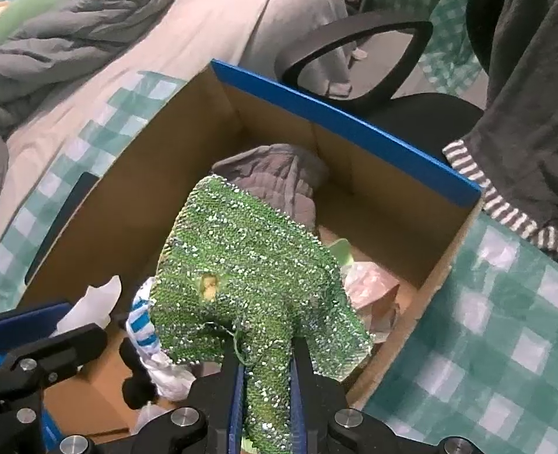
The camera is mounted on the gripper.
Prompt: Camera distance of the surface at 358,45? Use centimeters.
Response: about 133.8cm

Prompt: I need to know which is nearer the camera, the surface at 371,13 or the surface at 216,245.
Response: the surface at 216,245

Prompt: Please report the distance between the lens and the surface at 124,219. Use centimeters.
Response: about 28.6cm

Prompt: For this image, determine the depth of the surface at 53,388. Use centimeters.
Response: about 24.4cm

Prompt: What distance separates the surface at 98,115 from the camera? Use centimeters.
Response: about 44.5cm

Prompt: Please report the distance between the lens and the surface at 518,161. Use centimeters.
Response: about 49.4cm

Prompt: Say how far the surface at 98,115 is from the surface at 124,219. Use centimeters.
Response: about 25.1cm

